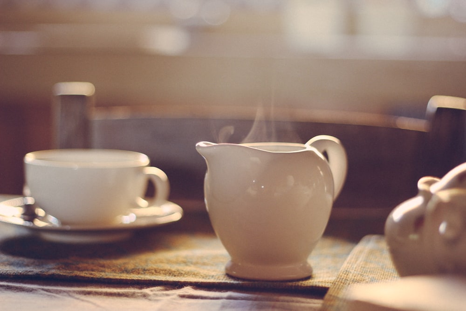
the teacup rim at (115, 163) measured length (millimeters): 105
the white ceramic pitcher at (271, 202) - width (millimeters): 109
camera depth of the pitcher base at (269, 271) (millimeters): 572
the white teacup at (91, 184) estimated length (millimeters): 113
farther object (the white ceramic pitcher at (271, 202) | the white teacup at (91, 184)): white teacup
object length the pitcher base at (269, 271) (millimeters): 59
